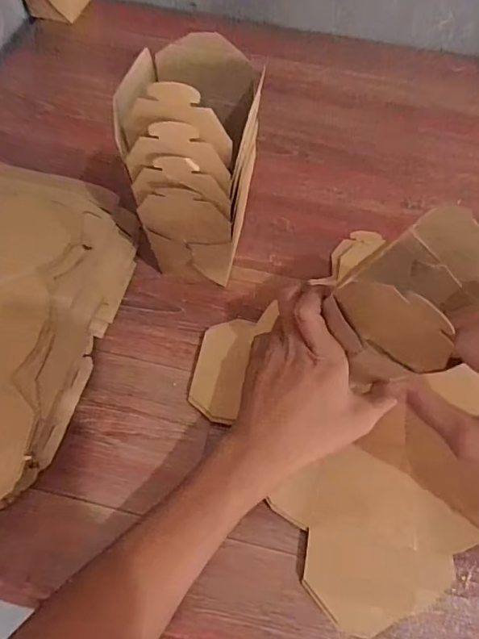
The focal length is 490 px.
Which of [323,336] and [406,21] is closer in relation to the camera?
[323,336]

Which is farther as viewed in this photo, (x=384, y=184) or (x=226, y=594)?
(x=384, y=184)

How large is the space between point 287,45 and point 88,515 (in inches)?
27.00

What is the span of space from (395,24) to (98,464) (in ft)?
2.363

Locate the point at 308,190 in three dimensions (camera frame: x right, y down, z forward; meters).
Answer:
(0.081, -0.152, 0.580)

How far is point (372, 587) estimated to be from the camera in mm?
361

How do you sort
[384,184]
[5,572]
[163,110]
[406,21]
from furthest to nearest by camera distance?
1. [406,21]
2. [384,184]
3. [5,572]
4. [163,110]

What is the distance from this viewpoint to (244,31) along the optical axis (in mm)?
752

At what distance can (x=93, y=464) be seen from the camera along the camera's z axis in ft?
1.323

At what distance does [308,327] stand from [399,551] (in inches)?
7.28

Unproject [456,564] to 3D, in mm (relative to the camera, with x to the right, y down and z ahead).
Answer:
(162, 183, 369)

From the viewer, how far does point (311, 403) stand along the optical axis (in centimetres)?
34.6

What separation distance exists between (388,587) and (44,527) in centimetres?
26.2

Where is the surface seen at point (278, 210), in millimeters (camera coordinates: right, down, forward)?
(45, -124, 563)

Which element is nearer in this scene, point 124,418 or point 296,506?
point 296,506

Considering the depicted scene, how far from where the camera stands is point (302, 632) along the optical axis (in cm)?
35.1

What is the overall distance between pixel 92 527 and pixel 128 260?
24.8cm

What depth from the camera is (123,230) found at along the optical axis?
50.3 cm

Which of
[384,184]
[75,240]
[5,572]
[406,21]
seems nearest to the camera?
[5,572]

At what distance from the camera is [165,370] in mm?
446

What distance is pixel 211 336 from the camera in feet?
1.505

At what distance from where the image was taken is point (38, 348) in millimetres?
372

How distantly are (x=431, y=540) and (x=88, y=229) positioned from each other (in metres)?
0.392
